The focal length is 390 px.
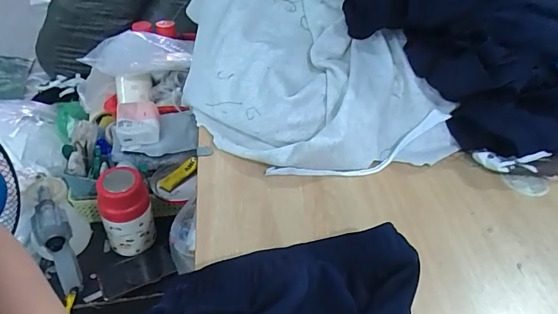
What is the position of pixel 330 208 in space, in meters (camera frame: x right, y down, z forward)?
(0.070, 0.070, 0.531)

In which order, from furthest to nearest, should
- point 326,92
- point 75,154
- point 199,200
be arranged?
point 75,154
point 326,92
point 199,200

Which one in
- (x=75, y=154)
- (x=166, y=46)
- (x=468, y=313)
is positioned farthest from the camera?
(x=166, y=46)

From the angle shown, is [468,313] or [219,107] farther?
[219,107]

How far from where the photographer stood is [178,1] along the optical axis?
1.94 m

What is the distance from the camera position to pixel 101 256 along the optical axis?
2.816ft

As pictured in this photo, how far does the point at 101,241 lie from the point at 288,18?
2.059ft

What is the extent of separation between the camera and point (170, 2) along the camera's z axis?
2.00 metres

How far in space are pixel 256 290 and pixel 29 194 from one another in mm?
577

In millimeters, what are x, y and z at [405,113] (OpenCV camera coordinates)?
(204, -69, 627)

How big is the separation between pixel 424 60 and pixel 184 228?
0.50m

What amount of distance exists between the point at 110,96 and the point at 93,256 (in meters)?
0.43

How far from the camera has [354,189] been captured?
0.57m

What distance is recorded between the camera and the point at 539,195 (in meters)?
0.57

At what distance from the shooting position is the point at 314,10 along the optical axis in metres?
0.71

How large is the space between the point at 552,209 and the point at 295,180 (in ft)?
1.21

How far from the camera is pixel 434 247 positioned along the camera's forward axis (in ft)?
1.62

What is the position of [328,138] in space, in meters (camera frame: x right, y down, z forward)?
(0.068, -0.025, 0.540)

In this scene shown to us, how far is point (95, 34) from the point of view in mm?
2038

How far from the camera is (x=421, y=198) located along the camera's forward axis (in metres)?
0.55

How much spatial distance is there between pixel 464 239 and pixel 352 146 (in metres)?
0.19

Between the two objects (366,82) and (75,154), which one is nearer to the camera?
(366,82)

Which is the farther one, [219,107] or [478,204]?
[219,107]
